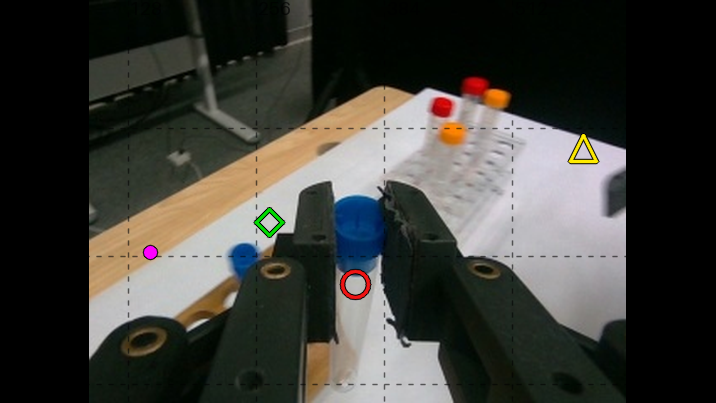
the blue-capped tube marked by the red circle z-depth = 10.9cm
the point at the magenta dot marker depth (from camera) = 36.4cm
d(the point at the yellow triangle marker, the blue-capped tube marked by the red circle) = 54.4cm
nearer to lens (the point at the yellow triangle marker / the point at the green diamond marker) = The point at the green diamond marker
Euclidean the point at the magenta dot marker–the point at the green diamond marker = 12.9cm
